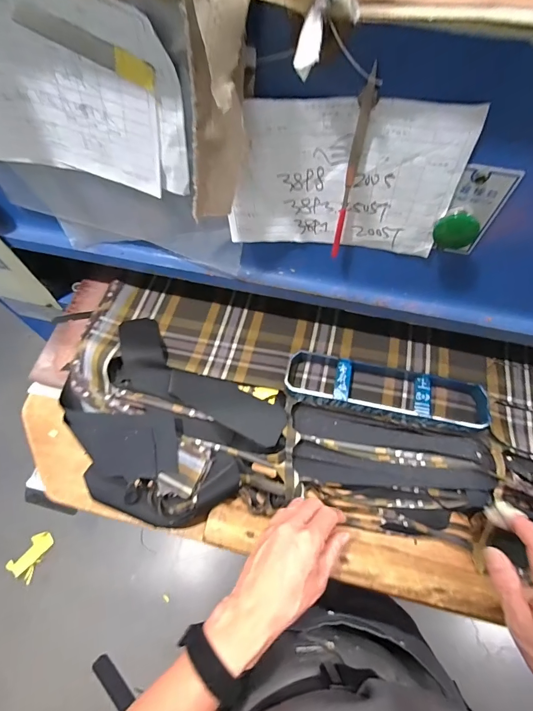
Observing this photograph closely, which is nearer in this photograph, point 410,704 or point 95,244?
point 410,704

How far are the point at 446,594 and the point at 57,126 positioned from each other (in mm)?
622

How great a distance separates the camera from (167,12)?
0.23 metres

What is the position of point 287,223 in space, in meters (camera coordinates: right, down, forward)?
(0.022, -0.140, 0.379)

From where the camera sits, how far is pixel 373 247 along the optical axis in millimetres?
382

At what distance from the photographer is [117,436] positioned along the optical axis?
0.46 metres

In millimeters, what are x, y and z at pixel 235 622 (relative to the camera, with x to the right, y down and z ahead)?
(-27, 236, 317)

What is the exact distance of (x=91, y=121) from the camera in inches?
12.83

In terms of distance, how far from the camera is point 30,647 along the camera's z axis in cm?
121.2

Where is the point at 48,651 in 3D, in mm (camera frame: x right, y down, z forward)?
(-741, 1005, 1220)

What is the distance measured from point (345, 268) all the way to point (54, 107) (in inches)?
12.72

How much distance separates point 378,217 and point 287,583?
35.5 centimetres

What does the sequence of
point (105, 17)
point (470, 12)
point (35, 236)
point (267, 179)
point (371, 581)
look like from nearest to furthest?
point (470, 12)
point (105, 17)
point (267, 179)
point (371, 581)
point (35, 236)

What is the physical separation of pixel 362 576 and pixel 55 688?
1.39 meters

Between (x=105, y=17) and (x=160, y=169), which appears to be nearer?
(x=105, y=17)

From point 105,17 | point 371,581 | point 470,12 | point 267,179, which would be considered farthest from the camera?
point 371,581

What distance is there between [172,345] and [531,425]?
0.49 metres

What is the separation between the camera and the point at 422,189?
310 millimetres

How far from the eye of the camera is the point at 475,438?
456 mm

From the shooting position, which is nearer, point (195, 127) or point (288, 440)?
point (195, 127)

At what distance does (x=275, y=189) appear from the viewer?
1.133ft

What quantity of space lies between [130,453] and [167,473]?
5.4cm

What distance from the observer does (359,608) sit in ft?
2.44
